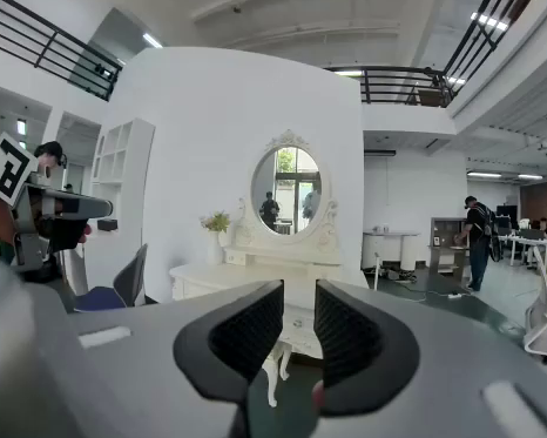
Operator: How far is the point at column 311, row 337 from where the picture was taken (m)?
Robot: ~0.79 m
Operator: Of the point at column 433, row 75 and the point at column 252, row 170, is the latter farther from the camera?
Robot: No
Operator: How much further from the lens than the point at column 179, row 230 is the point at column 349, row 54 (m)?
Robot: ~1.63 m
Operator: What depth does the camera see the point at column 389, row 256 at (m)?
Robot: ~3.76 m
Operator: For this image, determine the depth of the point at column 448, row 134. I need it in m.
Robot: ~2.00 m
